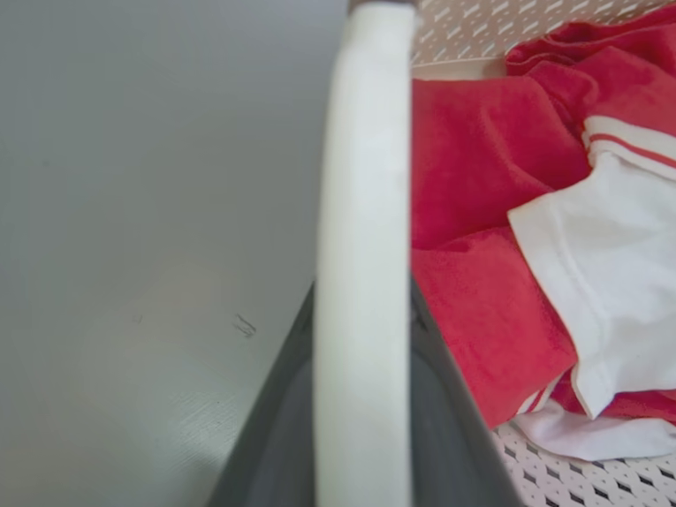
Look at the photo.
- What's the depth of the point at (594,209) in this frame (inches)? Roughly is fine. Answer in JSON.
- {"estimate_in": 5}
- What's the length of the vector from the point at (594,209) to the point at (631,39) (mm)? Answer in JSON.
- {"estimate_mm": 75}
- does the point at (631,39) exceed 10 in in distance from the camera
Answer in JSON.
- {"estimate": false}
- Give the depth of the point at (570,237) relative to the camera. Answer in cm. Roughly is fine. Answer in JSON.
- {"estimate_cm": 14}
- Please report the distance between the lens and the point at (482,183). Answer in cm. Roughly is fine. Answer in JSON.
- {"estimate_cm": 15}
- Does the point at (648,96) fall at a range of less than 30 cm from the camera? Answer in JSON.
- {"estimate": true}
